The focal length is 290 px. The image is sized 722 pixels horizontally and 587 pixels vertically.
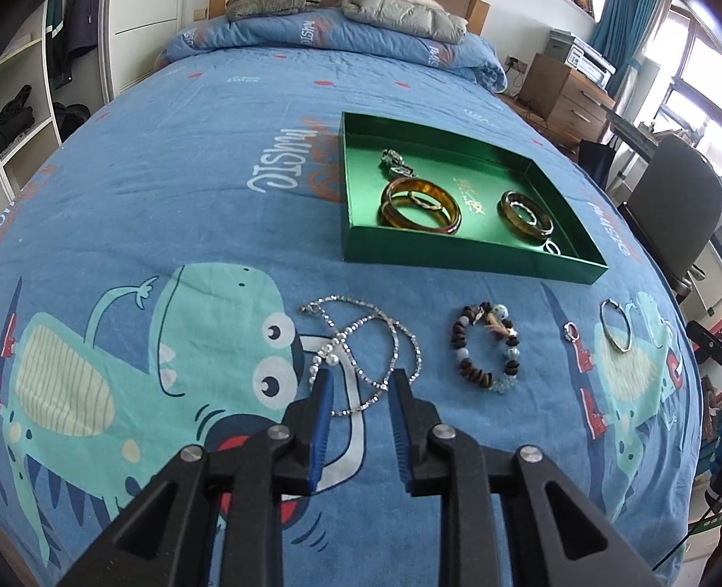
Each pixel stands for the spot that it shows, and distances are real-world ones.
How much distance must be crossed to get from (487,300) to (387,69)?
2.913 feet

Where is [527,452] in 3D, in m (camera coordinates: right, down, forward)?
(0.045, 0.043, 0.061)

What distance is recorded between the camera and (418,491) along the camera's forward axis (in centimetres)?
6.2

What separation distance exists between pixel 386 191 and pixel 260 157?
146 millimetres

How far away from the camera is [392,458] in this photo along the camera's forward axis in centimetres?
14.9

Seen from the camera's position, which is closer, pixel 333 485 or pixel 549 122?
pixel 333 485

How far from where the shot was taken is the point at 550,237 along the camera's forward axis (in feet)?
0.978

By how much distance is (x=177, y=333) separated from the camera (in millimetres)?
162

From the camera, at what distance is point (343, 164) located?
9.72 inches

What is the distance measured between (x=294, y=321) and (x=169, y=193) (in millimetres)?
190

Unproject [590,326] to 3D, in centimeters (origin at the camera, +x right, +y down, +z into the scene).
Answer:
(23.6, 3.2, 23.0)

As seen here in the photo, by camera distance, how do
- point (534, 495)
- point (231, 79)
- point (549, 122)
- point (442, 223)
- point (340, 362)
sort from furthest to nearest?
1. point (549, 122)
2. point (231, 79)
3. point (442, 223)
4. point (340, 362)
5. point (534, 495)

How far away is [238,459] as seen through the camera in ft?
0.213

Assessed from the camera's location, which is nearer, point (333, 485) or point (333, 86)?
point (333, 485)

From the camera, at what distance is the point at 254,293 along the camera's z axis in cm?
18.7

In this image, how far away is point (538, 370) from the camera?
0.628ft

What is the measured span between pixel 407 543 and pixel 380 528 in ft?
0.066
